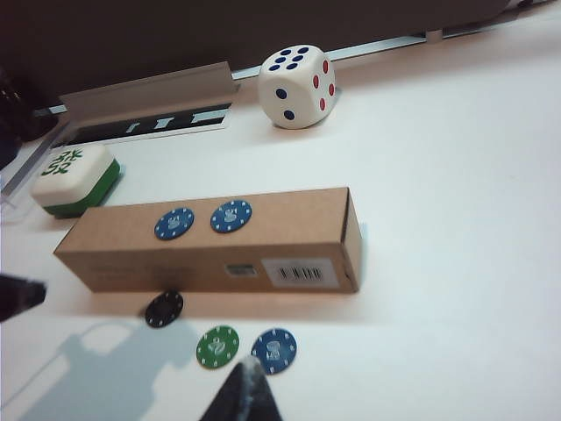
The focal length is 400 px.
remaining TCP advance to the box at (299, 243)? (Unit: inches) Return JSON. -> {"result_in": 7.5}
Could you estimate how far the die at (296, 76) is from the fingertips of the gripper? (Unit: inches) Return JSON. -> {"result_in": 17.7}
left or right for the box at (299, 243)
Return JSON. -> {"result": "right"}
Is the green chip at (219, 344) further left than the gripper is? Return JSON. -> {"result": true}
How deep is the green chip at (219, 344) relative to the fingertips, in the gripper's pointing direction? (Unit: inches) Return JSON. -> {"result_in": 6.7}
